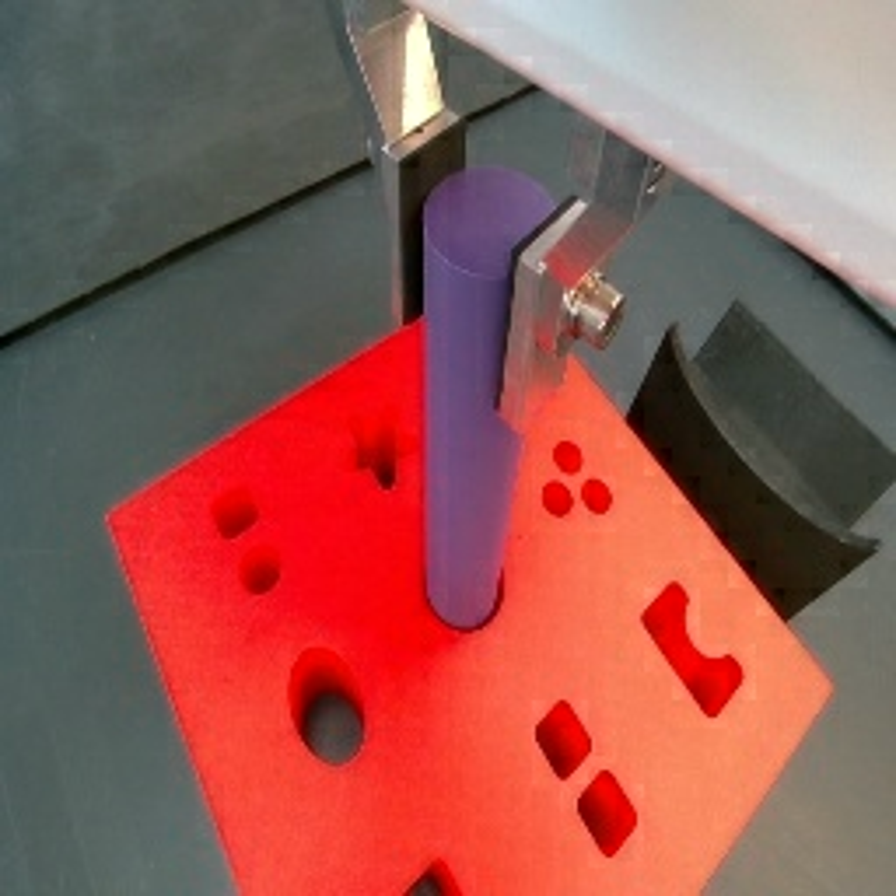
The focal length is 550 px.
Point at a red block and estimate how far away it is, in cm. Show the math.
Position in the image: (631, 701)
Endpoints: (217, 818), (697, 517)
Size in pixels = √((697 − 217)² + (818 − 517)²) = 567 px
True size ≈ 22.8 cm
Distance = focal length × true size ÷ size in pixels = 550 × 22.8 ÷ 567 = 22.1 cm
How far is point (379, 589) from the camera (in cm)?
23.5
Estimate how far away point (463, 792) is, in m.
0.203
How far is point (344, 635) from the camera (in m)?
0.225
